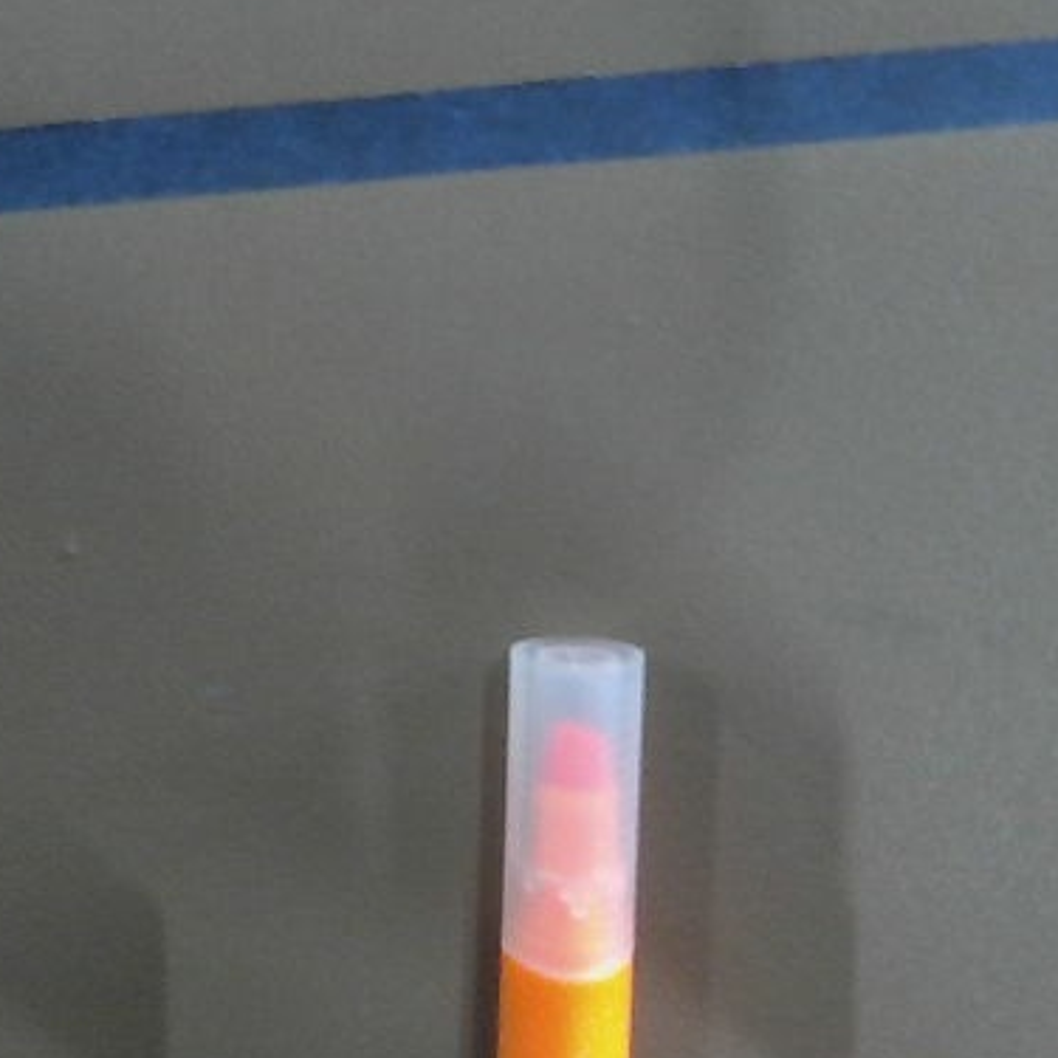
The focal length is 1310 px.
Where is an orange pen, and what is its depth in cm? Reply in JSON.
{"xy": [576, 689], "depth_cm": 15.1}
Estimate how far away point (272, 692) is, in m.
0.158
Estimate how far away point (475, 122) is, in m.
0.156
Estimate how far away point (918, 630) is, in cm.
15.9
